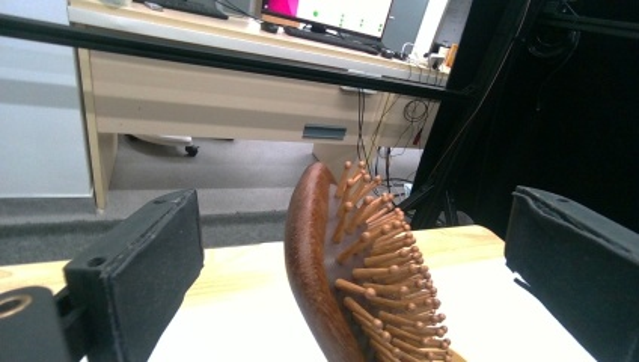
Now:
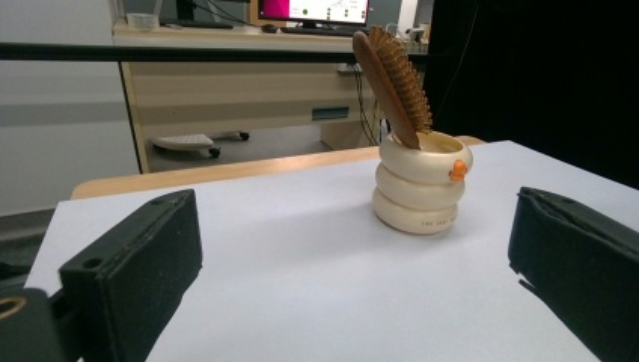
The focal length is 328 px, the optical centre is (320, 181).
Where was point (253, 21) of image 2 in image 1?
[255, 13]
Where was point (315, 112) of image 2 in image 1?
[308, 129]
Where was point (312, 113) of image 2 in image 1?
[304, 130]
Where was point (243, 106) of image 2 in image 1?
[224, 111]
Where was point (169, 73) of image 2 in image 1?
[139, 61]
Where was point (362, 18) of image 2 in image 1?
[378, 32]
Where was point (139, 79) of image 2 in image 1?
[99, 62]
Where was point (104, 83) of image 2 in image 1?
[53, 62]
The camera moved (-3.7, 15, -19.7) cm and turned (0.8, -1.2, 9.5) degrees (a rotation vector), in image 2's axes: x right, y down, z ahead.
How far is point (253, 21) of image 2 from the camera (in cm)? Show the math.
In image 1: (255, 13)
Lens distortion: small
Corrected for the turn = (255, 13) rotated by (-0.8, 1.2, -9.5) degrees = (236, 32)
Parallax in x = 236 − 253 = -17 px
Pixels from centre = 236 − 320 = -84 px
Depth = (focal length × move right − pixels from centre × move ahead) ÷ parallax = (328 × (-3.7) − (-84) × (-19.7)) ÷ (-17) = (-1213.6 − 1654.8) ÷ (-17) = -2868.4 ÷ (-17) = 168.7 cm
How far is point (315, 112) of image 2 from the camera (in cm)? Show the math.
In image 1: (308, 129)
Lens distortion: small
Corrected for the turn = (308, 129) rotated by (-0.8, 1.2, -9.5) degrees = (307, 136)
Parallax in y = 136 − 112 = 24 px
Pixels from centre = 136 − 181 = -45 px
Depth = (focal length × move down − pixels from centre × move ahead) ÷ parallax = (328 × 15 − (-45) × (-19.7)) ÷ 24 = (4920 − 886.5) ÷ 24 = 4033.5 ÷ 24 = 168.1 cm
